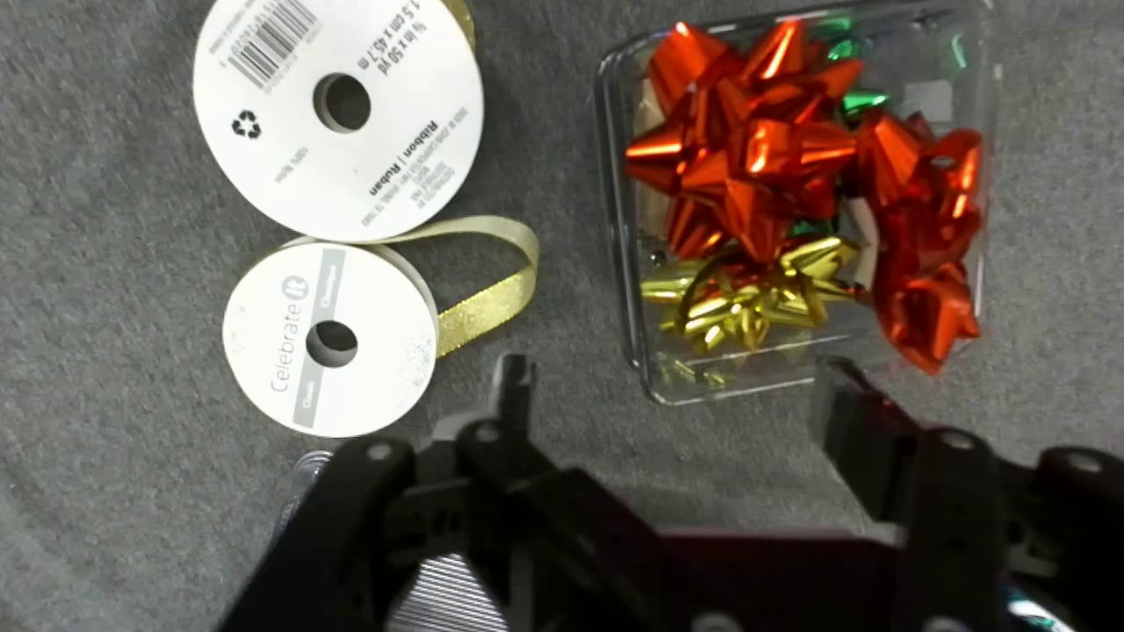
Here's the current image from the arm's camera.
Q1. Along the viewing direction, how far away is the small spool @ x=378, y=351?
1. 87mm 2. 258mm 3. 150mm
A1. 2

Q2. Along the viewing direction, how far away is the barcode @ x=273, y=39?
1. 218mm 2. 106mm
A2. 1

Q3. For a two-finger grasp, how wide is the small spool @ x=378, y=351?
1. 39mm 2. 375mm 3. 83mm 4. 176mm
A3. 3

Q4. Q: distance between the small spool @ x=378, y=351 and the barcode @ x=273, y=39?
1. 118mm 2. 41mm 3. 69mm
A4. 1

